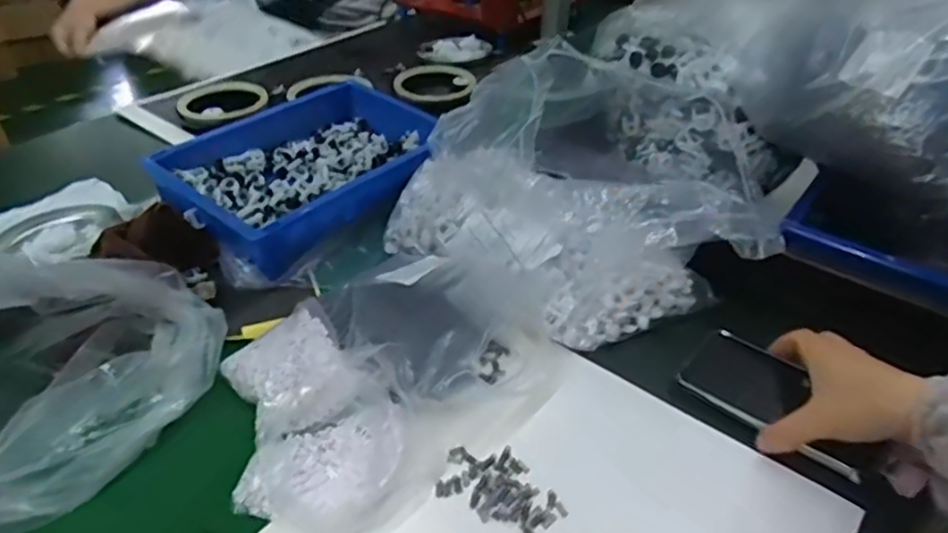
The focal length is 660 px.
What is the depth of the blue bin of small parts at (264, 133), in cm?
77.5
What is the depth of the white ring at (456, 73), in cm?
100.3
